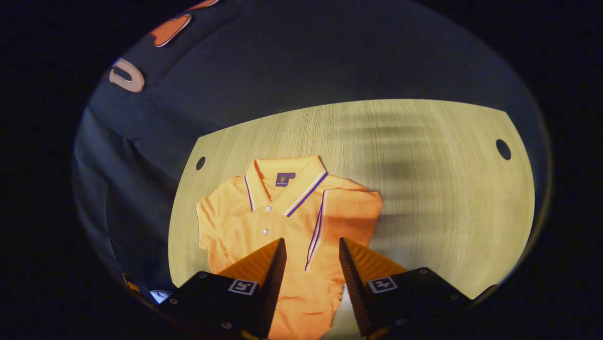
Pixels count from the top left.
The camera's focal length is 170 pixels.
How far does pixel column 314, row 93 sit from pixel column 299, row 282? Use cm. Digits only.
39.9
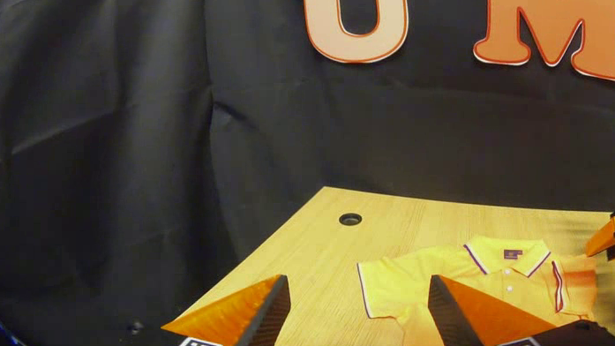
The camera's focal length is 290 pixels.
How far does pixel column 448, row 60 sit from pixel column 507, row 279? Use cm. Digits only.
51.8
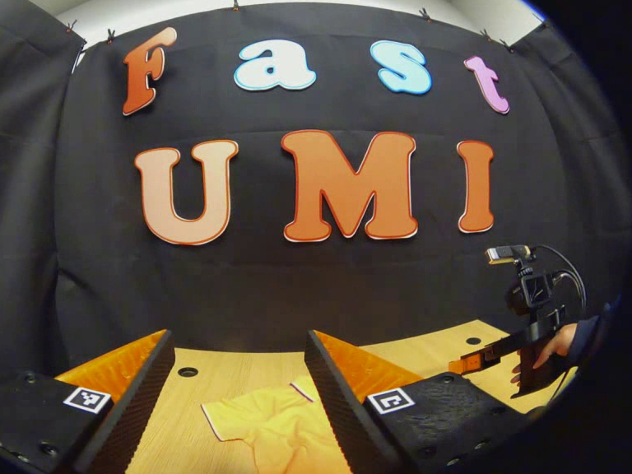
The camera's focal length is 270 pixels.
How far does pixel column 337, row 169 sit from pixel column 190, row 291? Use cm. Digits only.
57.0
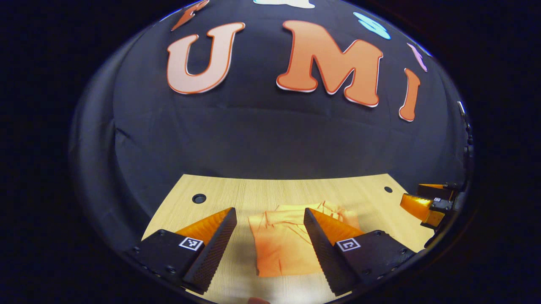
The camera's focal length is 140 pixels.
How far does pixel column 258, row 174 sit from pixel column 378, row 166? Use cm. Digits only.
57.0
